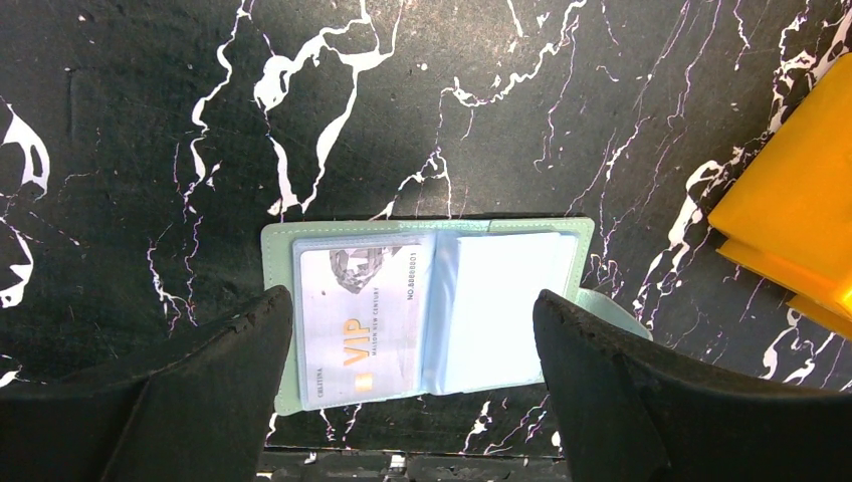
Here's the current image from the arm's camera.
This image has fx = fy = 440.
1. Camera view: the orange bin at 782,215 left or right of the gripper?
right
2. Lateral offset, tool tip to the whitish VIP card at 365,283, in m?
left 0.021 metres
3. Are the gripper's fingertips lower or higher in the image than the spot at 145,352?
higher
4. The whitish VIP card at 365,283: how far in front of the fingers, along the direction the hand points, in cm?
roughly 3.0 centimetres
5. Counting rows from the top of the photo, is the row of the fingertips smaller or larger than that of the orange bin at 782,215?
larger
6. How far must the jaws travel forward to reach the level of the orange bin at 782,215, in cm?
roughly 6.0 centimetres
